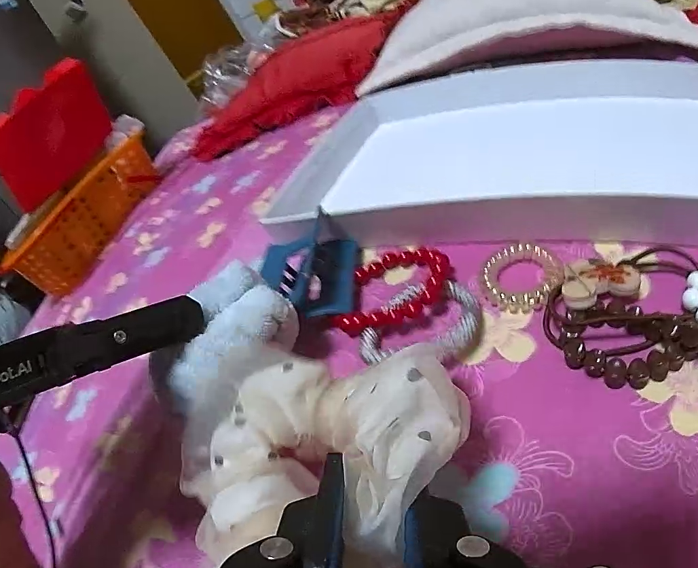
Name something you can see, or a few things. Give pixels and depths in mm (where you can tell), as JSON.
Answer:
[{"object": "red box", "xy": [47, 137], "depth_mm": 471}, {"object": "pale pillow", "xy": [550, 8]}, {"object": "red bead bracelet", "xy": [400, 293]}, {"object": "pink flowered bedsheet", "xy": [631, 490], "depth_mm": 99}, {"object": "open white box", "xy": [563, 212], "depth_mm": 171}, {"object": "orange basket", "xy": [81, 219], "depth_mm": 533}]

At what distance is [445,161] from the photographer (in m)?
0.291

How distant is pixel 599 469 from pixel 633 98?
31.0cm

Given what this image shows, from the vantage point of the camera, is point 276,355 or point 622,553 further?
point 276,355

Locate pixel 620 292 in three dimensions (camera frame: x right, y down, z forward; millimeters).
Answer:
(109, -1, 144)

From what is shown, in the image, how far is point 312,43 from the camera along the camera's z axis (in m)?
0.568

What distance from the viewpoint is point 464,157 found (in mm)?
284

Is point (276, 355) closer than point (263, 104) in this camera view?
Yes

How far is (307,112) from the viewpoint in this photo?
55.9 cm

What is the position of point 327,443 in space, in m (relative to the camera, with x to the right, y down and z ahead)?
(-0.007, 0.051, 0.129)

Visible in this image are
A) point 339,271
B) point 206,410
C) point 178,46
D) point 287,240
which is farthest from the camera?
point 178,46

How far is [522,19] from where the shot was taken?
14.22 inches

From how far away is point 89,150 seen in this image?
54.5 cm

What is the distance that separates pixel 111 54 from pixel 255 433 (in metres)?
1.901

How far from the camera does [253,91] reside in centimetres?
60.6

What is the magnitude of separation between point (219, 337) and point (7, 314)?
1.265 metres

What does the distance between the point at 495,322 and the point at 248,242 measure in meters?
0.224

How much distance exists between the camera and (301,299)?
0.212 metres
